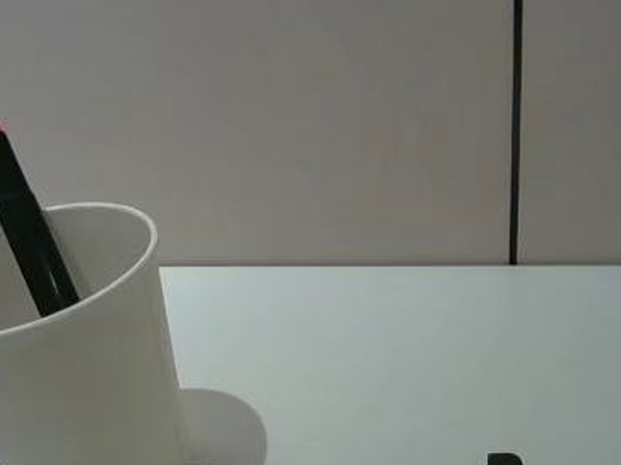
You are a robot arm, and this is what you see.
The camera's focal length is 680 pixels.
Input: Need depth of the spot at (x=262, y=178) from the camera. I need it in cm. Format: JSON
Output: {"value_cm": 40.7}
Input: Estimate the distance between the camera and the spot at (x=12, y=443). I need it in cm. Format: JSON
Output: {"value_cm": 22.8}
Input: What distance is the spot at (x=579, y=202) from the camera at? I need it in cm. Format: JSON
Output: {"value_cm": 37.1}
